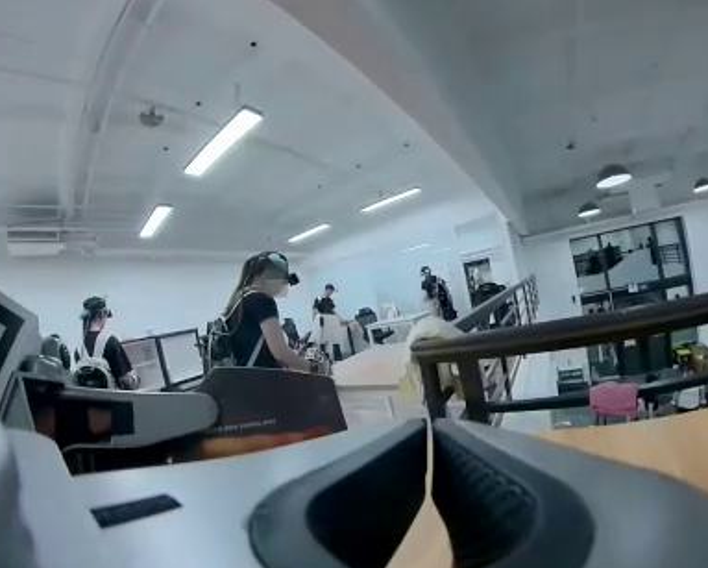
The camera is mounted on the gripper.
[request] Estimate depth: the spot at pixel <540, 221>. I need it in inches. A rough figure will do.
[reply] 200 in
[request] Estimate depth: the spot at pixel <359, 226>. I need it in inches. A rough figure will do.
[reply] 245 in
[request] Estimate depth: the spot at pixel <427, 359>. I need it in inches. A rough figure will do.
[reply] 34 in
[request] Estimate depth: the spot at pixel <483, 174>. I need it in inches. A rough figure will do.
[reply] 91 in
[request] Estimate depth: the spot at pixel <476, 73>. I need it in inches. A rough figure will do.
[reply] 96 in
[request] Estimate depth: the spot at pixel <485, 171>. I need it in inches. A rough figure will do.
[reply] 88 in
